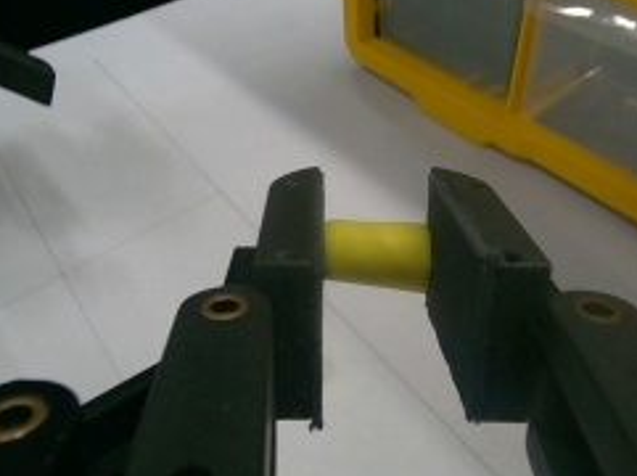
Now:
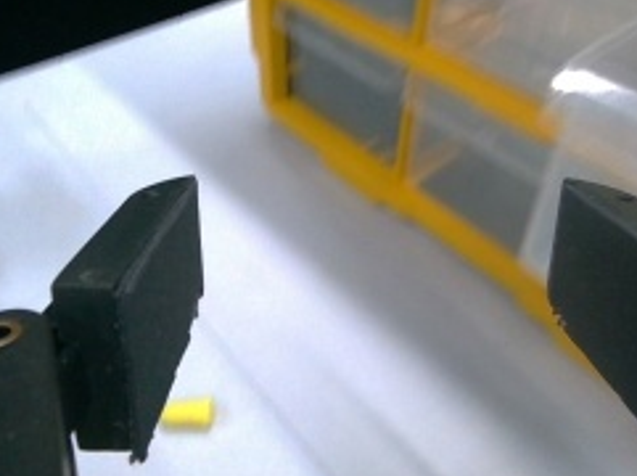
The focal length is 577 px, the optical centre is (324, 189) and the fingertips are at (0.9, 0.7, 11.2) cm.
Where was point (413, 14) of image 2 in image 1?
out of view
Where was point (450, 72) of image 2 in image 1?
out of view
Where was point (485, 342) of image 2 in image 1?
[630, 289]
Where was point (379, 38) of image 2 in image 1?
out of view
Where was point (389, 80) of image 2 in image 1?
out of view
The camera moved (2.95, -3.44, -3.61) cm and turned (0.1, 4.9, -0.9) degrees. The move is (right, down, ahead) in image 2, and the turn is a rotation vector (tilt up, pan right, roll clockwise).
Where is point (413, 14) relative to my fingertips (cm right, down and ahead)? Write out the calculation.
Match in image 1: out of view, so can't triangulate
Depth: about 29.6 cm
Right of the camera = (x - centre x) * depth / focal length = (413 - 324) * 29.6 / 577 = 4.6 cm
Down from the camera = (y - centre y) * depth / focal length = (14 - 189) * 29.6 / 577 = -9.0 cm
Offset = (right, down, depth) - fingertips = (4.6, -9.0, 29.6) - (0.9, 0.7, 11.2) = (3.7, -9.7, 18.4) cm
Between the fingers? no
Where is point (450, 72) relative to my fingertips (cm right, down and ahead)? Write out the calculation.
Match in image 1: out of view, so can't triangulate
Depth: about 29.1 cm
Right of the camera = (x - centre x) * depth / focal length = (450 - 324) * 29.1 / 577 = 6.4 cm
Down from the camera = (y - centre y) * depth / focal length = (72 - 189) * 29.1 / 577 = -5.9 cm
Offset = (right, down, depth) - fingertips = (6.4, -5.9, 29.1) - (0.9, 0.7, 11.2) = (5.5, -6.6, 17.9) cm
Between the fingers? no
